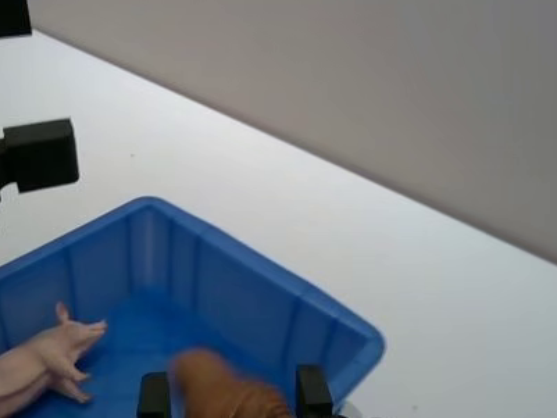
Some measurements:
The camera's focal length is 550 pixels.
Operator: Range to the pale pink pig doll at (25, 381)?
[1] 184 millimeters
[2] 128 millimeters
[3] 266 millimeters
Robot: [3] 266 millimeters
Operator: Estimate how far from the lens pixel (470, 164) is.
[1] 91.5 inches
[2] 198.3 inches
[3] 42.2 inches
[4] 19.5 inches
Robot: [4] 19.5 inches
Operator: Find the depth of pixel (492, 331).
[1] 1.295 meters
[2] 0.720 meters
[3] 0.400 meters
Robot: [3] 0.400 meters
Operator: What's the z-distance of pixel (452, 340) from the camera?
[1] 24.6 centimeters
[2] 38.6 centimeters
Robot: [2] 38.6 centimeters
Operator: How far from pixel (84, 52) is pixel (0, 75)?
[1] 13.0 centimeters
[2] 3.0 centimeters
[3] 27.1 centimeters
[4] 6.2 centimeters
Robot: [1] 13.0 centimeters
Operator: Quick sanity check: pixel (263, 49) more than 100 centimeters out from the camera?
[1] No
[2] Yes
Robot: [1] No
